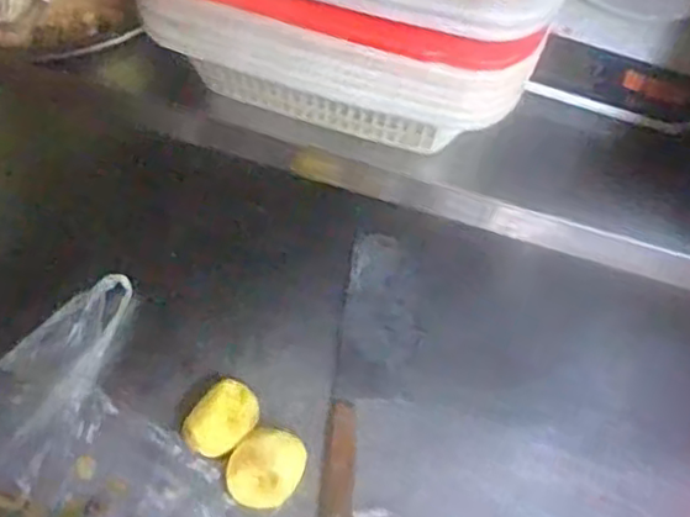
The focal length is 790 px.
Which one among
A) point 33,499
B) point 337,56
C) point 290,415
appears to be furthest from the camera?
point 290,415

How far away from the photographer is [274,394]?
74.0cm

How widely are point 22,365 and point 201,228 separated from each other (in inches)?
8.39

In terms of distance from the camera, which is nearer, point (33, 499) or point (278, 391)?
point (33, 499)

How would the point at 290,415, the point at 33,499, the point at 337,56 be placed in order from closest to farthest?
1. the point at 337,56
2. the point at 33,499
3. the point at 290,415

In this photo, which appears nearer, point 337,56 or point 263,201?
point 337,56

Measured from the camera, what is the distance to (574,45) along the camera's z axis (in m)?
0.56

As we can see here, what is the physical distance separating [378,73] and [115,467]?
0.44 m

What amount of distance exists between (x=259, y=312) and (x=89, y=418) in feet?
0.62

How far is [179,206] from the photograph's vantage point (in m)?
0.78

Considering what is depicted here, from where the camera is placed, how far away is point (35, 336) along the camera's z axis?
0.71 meters

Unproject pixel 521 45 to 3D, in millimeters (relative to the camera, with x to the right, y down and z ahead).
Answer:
(85, -103, 402)

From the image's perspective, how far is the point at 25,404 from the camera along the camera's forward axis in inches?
26.95

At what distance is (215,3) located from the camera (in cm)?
40.8

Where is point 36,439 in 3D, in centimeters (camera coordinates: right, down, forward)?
(-27.6, 16.2, 67.9)

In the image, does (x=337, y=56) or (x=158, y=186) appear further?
(x=158, y=186)

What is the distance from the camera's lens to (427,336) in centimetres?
77.7

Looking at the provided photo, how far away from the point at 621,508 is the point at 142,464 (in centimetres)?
43.3

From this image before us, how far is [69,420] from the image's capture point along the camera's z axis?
0.69 metres

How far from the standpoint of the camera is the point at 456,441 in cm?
74.7

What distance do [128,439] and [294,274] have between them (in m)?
0.22

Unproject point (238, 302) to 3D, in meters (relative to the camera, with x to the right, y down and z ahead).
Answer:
(-0.103, 0.044, 0.760)

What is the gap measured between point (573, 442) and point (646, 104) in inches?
13.16
